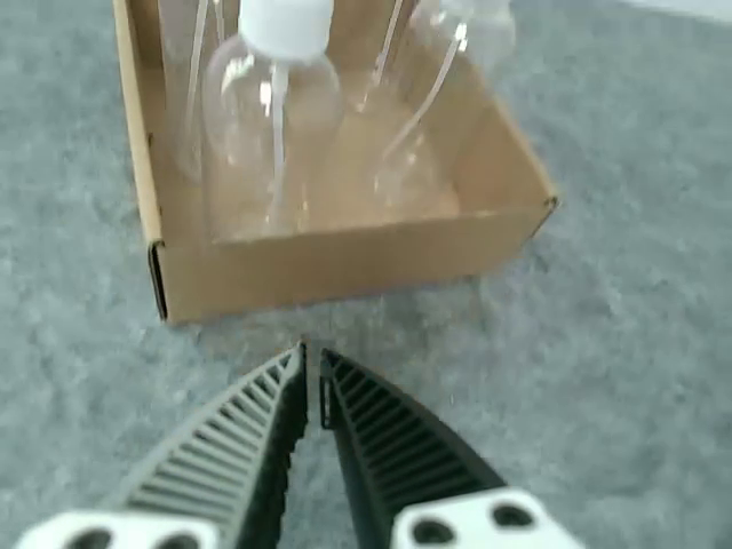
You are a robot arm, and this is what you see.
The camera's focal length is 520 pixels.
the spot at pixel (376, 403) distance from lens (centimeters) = 10.8
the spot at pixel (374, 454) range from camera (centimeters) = 9.3
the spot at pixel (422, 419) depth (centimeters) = 10.0
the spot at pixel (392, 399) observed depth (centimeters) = 10.9
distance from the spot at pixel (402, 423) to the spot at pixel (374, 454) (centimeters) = 1.0
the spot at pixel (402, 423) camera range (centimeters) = 10.1
